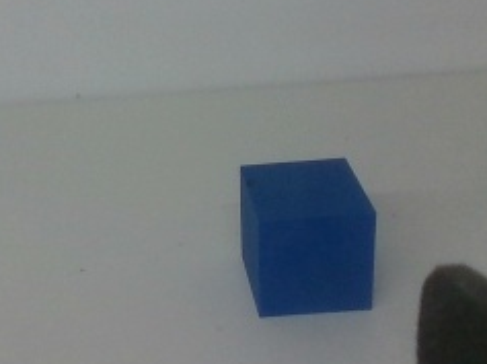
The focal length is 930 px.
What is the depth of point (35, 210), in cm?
52.7
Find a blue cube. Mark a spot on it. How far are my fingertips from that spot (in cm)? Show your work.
Where the fingertips would meet: pixel (143, 350), depth ≈ 11.9 cm
Blue cube: pixel (307, 208), depth ≈ 40.8 cm
Forward = object depth - fingertip depth = 40.8 - 11.9 = 28.9 cm
Right of the fingertips ≈ 8.1 cm
Down from the fingertips ≈ 1.3 cm
Total distance = sqrt(forward^2 + right^2 + down^2) = sqrt(28.9^2 + 8.1^2 + 1.3^2) = 30.0 cm
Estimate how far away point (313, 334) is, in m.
0.410
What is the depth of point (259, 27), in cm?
64.2
